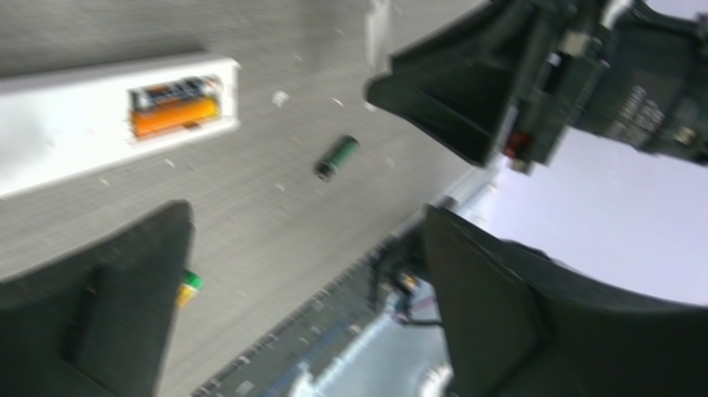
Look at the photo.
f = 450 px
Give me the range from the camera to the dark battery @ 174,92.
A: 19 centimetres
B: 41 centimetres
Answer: A
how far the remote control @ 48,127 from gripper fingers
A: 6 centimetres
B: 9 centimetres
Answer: B
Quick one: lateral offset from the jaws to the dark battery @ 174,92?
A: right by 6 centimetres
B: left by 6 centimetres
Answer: B
